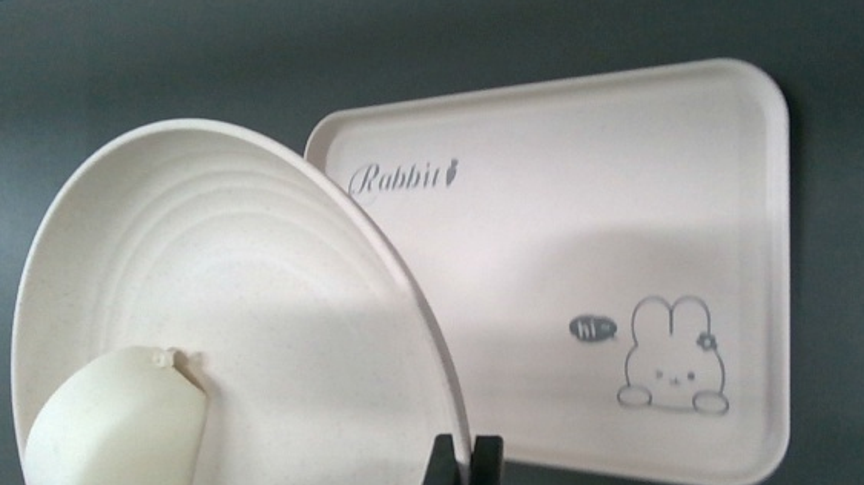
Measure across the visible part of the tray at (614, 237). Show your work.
Actual span ≈ 22.7 cm
Edges: (540, 85), (592, 471)
Span in pixels = √((592 - 540)² + (471 - 85)²) = 389 px
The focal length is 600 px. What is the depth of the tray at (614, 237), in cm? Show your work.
Distance = focal length · actual span / span in pixels = 600 · 22.7 / 389 = 35.0 cm
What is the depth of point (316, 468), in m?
0.191
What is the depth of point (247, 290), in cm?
19.0
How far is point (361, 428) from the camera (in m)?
0.181
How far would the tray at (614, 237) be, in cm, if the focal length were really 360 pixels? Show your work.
Distance = focal length · actual span / span in pixels = 360 · 22.7 / 389 = 21.0 cm
